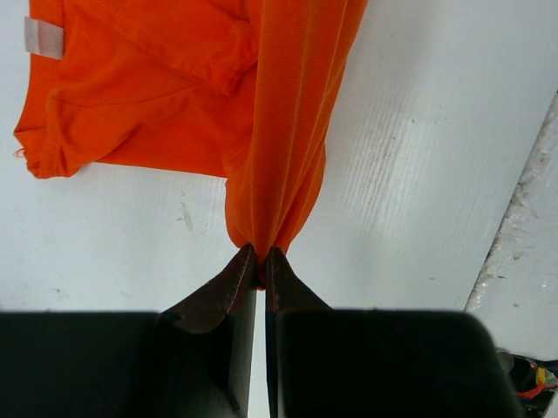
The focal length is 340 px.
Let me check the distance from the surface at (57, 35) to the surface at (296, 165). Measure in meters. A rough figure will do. 0.27 m.
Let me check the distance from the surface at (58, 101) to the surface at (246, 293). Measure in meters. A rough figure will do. 0.28 m.
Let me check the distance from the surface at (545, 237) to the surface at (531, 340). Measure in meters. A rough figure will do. 0.11 m.
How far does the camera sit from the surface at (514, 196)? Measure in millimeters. 302 mm.
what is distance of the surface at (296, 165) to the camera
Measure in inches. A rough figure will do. 5 in.
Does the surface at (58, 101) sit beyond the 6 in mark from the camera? Yes.
